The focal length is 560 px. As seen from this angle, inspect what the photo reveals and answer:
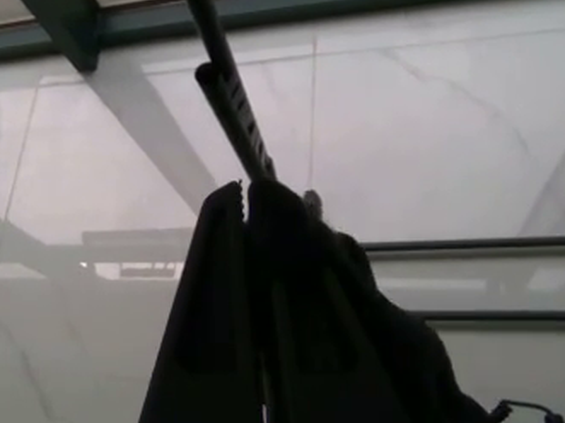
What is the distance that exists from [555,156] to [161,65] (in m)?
0.91

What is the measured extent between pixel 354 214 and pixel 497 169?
29.5 centimetres

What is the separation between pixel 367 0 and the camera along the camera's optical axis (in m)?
1.33

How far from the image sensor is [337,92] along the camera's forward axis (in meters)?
1.30

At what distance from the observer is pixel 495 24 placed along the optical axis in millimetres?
1303

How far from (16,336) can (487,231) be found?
1030mm

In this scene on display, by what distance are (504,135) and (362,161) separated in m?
0.28

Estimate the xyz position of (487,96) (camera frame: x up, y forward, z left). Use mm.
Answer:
(244, 1249, -426)

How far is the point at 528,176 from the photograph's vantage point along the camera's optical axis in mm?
1180

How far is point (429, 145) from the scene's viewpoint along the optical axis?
1.23 meters

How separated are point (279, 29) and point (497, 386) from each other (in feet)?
3.00

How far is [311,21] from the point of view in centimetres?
137.5

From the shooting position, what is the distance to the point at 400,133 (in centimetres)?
124.8

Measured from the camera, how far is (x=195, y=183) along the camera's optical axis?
126.3cm

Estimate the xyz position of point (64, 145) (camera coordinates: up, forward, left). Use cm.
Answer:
(16.8, 134.6, 55.3)

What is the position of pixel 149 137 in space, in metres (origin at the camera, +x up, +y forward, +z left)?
(0.181, 1.321, 0.324)

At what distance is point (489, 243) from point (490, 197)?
10.3 centimetres

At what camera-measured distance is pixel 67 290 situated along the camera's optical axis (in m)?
1.21
